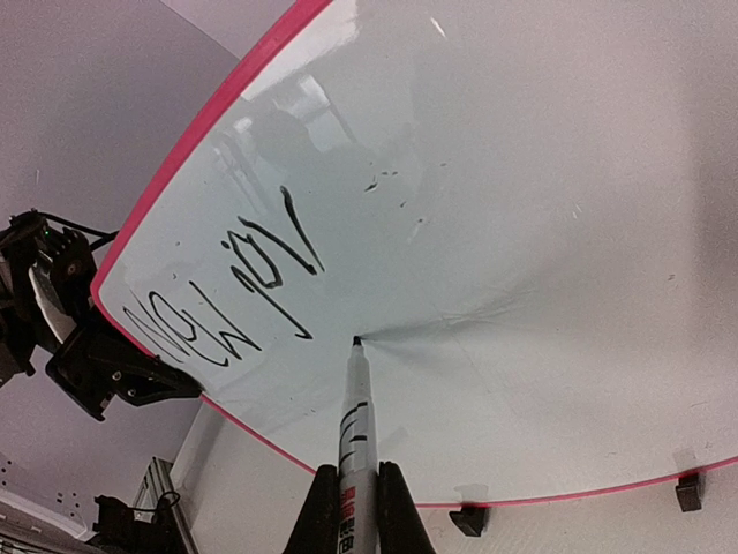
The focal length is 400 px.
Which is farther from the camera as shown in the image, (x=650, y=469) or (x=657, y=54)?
(x=650, y=469)

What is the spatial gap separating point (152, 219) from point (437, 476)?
21.6 cm

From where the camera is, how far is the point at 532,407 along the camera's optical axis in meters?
0.16

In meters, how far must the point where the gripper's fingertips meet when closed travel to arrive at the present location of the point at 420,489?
0.19

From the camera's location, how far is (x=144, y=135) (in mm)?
593

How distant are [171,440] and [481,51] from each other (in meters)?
0.83

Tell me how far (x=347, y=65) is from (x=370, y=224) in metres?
0.05

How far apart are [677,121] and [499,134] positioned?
0.154ft

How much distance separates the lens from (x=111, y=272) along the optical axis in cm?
17.7

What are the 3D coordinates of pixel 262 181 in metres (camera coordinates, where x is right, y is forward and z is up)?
(-0.029, 0.115, 0.029)

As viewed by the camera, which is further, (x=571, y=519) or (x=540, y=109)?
(x=571, y=519)

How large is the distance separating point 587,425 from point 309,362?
0.13 m

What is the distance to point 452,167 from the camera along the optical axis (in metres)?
0.10

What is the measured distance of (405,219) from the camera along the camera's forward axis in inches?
4.41

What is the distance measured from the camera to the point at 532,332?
0.419 feet

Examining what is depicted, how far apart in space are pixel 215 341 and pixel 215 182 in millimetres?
95

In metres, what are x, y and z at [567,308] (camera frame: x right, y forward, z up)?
(0.067, 0.117, -0.010)

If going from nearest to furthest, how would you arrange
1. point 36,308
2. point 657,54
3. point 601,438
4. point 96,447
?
point 657,54
point 601,438
point 36,308
point 96,447

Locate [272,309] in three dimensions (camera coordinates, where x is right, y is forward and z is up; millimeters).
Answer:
(-35, 157, -12)

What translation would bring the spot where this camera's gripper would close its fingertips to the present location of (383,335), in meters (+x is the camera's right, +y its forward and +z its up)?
(0.007, 0.055, 0.030)

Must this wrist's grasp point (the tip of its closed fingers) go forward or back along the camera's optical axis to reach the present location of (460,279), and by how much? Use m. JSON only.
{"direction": "forward", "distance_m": 0.028}

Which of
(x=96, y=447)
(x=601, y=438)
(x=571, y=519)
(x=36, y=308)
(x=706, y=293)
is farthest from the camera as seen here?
(x=96, y=447)

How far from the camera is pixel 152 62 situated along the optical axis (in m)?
0.57

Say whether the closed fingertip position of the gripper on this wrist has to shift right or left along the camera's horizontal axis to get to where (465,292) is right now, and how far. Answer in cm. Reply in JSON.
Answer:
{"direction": "right", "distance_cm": 3.2}

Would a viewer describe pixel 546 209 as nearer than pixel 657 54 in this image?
No

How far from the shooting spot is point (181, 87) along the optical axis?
0.61m

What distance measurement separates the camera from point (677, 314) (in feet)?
0.34
